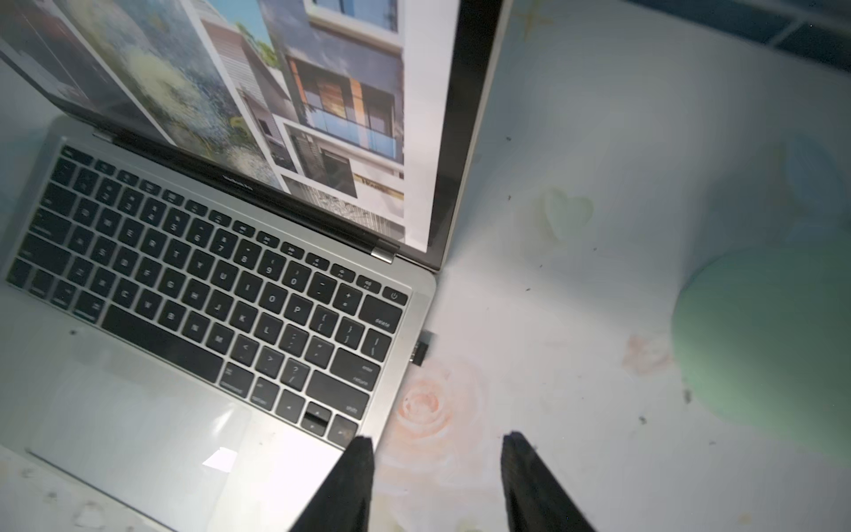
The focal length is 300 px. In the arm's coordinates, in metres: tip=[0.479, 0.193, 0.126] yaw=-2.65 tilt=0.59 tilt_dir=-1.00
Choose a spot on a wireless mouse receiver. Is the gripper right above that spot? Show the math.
Wireless mouse receiver: pixel (424, 348)
Spot straight below the gripper: (439, 377)
Gap right in the image ~ -0.011 m
Gap up in the image ~ 0.018 m
Image right, in the arm's axes = (cos(yaw), sin(yaw)) = (cos(-2.65), sin(-2.65)) = (-0.882, -0.472)
Image up, in the arm's axes = (-sin(yaw), cos(yaw)) = (0.472, -0.882)
Move = gap right * image right + gap up * image up = -0.011 * (-0.882, -0.472) + 0.018 * (0.472, -0.882) = (0.018, -0.011) m
Goal = tip + move = (0.479, 0.193) + (0.018, -0.011) = (0.497, 0.182) m
Distance to move = sqrt(0.018**2 + (-0.011)**2) = 0.021 m
Lined up (within 0.02 m)? 0.021 >= 0.02, so no
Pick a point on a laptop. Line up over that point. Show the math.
Laptop: pixel (138, 404)
Spot straight below the gripper: (439, 377)
Gap right in the image ~ -0.207 m
Gap up in the image ~ -0.021 m
Image right, in the arm's axes = (cos(yaw), sin(yaw)) = (cos(-2.65), sin(-2.65)) = (-0.882, -0.472)
Image up, in the arm's axes = (-sin(yaw), cos(yaw)) = (0.472, -0.882)
Move = gap right * image right + gap up * image up = -0.207 * (-0.882, -0.472) + (-0.021) * (0.472, -0.882) = (0.173, 0.116) m
Goal = tip + move = (0.479, 0.193) + (0.173, 0.116) = (0.652, 0.309) m
Distance to move = sqrt(0.173**2 + 0.116**2) = 0.208 m
Lined up already (within 0.02 m)? 0.208 >= 0.02, so no
